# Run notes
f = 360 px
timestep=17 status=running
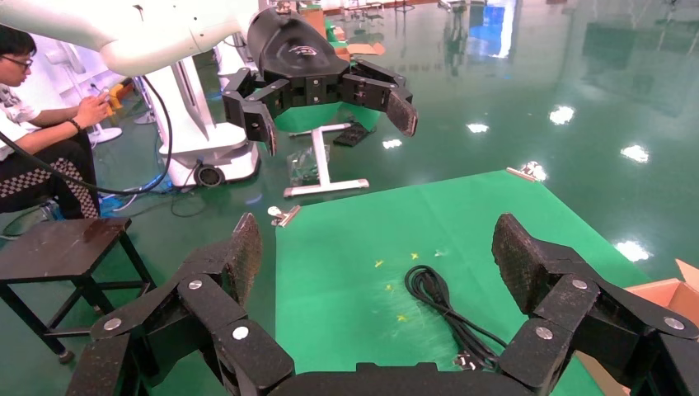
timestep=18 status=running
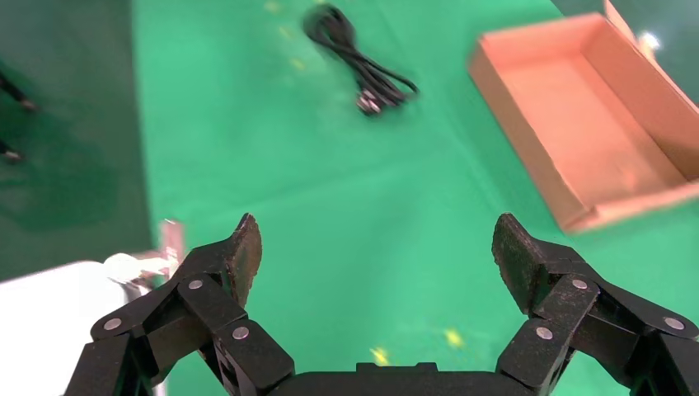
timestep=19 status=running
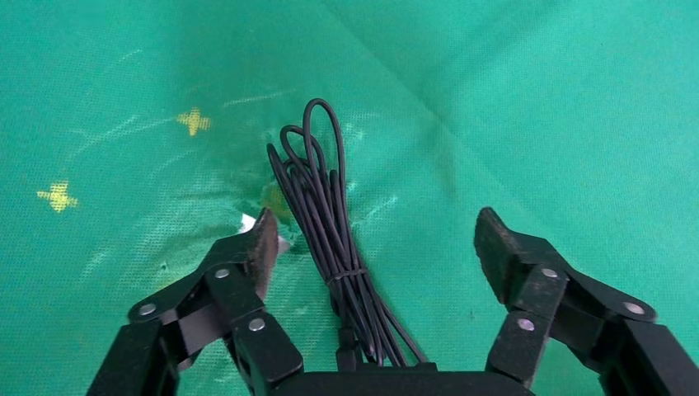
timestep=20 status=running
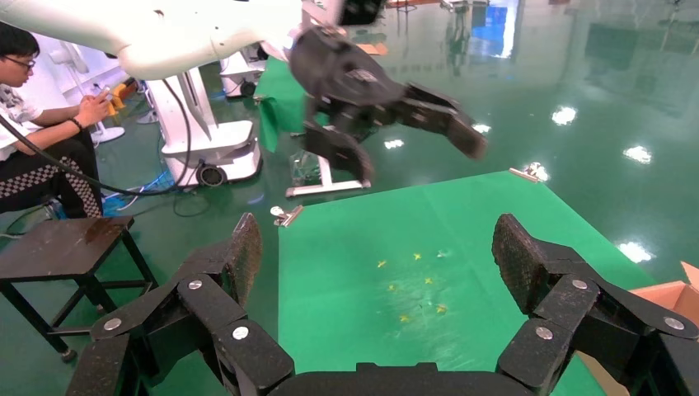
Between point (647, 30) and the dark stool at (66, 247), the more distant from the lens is point (647, 30).
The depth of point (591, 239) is 0.67 m.
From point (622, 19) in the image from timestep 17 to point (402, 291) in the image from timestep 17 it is 5.28 m.
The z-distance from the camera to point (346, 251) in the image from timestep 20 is 0.68 m.
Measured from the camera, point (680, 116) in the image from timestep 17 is 2.47 m away.
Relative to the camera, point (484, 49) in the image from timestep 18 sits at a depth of 0.43 m.
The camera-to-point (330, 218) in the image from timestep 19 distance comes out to 0.16 m.
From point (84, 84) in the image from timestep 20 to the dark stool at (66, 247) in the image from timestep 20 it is 3.13 m.
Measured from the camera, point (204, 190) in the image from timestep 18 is 0.35 m away.
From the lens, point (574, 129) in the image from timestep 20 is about 2.43 m away.
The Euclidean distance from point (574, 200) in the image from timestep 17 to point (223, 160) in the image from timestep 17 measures 2.10 m.
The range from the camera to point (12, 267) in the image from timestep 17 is 1.11 m.
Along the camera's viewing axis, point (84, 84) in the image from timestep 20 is 3.49 m out.
